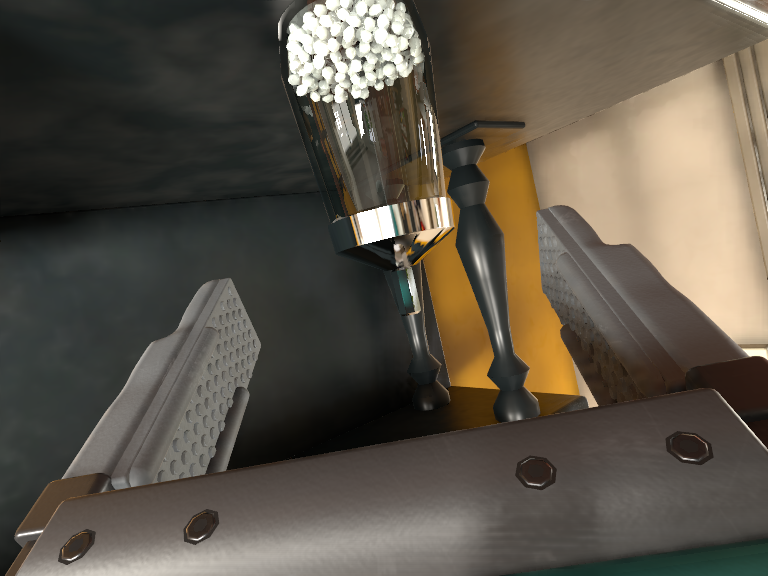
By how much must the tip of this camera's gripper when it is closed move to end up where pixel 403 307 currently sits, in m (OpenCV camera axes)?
(0.007, 0.010, 0.056)

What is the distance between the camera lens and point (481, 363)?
73.9 cm

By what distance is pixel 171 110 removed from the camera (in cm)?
26.0

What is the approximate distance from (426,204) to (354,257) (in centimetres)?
3.8

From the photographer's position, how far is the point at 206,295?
142 mm

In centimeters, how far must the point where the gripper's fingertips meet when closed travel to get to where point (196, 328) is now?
5.9

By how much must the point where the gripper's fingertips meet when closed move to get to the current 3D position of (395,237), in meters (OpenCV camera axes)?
(0.003, -0.018, 0.033)

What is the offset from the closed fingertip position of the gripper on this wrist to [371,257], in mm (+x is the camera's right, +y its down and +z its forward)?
(-6, -11, 45)

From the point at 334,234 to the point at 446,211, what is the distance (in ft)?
0.15

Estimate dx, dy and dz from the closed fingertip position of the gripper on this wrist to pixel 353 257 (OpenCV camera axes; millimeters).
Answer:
(-14, -11, 50)

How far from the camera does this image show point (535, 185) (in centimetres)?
87.0

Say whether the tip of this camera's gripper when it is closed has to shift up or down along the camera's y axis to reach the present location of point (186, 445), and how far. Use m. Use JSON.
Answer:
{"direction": "down", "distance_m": 0.037}

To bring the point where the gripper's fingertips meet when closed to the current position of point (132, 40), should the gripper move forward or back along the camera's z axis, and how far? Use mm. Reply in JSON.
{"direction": "forward", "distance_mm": 37}

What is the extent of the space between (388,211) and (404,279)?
0.04 meters

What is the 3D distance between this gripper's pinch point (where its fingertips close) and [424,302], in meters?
0.48

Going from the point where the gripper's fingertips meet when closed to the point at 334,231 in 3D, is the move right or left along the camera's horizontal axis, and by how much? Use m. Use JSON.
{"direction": "left", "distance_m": 0.022}

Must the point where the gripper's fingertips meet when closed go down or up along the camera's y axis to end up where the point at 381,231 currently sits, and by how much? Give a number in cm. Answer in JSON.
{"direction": "up", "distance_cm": 2.0}

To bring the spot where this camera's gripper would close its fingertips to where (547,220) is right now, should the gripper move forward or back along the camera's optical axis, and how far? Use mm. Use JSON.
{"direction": "back", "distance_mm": 20}

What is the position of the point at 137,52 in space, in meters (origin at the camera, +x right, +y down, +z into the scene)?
(-0.102, -0.097, 0.199)

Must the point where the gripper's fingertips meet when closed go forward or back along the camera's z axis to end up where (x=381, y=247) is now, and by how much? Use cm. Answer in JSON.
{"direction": "forward", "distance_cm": 3.8}
